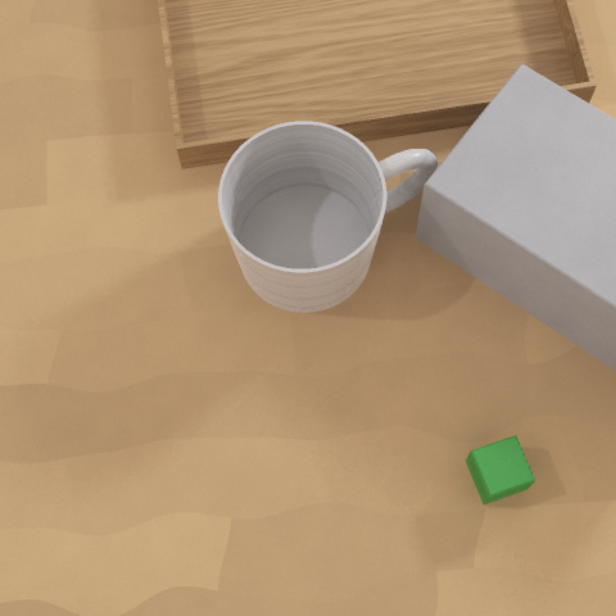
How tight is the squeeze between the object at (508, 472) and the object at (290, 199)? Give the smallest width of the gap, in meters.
0.102
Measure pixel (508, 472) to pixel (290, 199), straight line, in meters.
0.185
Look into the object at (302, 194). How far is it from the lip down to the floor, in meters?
0.058
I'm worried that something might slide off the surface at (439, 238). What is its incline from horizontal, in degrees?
90
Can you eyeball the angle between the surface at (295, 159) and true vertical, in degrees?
4
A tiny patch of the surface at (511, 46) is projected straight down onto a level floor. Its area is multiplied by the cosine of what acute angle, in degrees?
0
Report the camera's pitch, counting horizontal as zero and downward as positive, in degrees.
69
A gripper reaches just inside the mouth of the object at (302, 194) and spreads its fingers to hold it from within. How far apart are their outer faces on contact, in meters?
0.077
